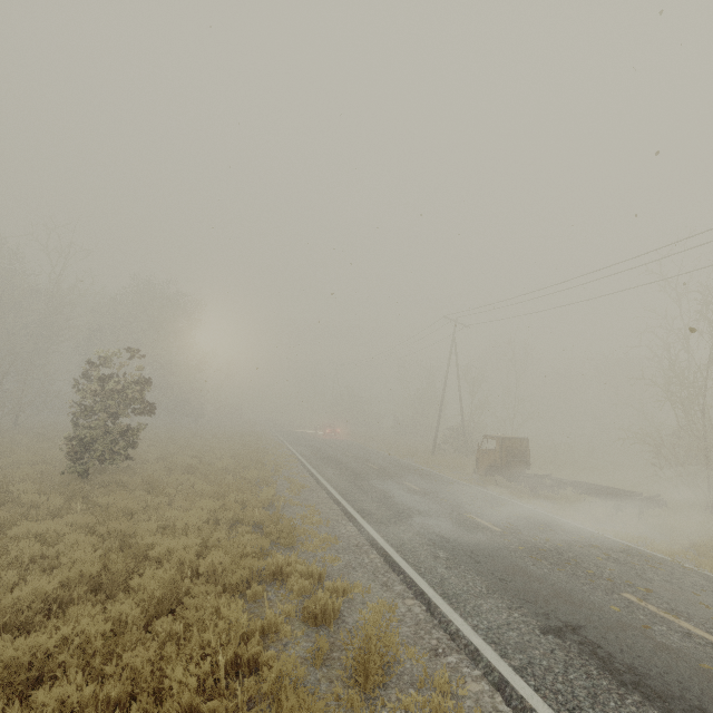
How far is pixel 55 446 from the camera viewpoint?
19.2 m

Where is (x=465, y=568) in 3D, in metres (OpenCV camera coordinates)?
(2.29, 4.48, 7.52)

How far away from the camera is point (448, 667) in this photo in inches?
190

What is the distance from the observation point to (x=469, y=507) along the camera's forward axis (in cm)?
1251

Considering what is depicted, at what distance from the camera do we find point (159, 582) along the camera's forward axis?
581 cm

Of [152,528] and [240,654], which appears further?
[152,528]

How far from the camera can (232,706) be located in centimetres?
401

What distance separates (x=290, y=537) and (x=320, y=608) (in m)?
3.19

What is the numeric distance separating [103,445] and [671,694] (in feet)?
48.8

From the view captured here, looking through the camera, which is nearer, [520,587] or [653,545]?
[520,587]

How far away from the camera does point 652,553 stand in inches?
376

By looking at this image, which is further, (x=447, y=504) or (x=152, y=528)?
(x=447, y=504)

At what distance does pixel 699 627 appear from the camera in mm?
5773

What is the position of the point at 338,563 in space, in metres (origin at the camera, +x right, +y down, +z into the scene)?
(-0.41, 4.56, 7.87)

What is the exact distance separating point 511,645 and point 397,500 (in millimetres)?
7778

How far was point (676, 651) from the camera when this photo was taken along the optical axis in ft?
16.8

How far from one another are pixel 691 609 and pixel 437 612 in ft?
15.2

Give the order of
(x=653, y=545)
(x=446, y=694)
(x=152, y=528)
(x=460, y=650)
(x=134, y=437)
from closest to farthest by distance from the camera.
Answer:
(x=446, y=694) → (x=460, y=650) → (x=152, y=528) → (x=653, y=545) → (x=134, y=437)

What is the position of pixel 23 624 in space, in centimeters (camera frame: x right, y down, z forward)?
(-477, 385, 512)

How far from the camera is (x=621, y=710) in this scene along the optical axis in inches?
160

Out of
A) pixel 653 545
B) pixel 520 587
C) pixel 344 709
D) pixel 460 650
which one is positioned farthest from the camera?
pixel 653 545
